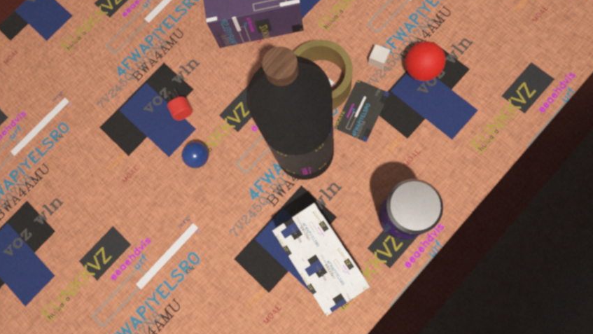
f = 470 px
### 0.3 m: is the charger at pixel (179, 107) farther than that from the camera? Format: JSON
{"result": true}

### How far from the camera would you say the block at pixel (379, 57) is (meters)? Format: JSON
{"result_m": 0.699}

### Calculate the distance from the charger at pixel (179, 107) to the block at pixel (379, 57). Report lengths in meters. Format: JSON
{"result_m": 0.308}

